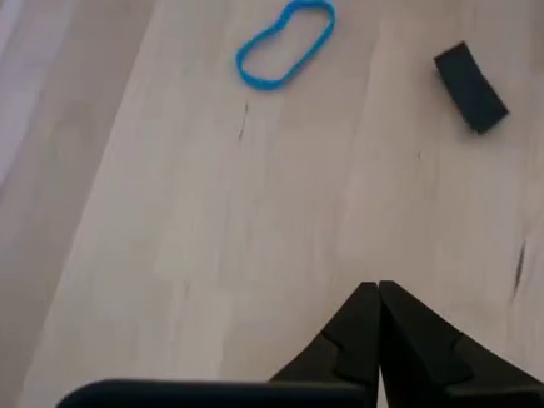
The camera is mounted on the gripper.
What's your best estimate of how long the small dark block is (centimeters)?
5.1 centimeters
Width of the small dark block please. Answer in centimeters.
2.0 centimeters
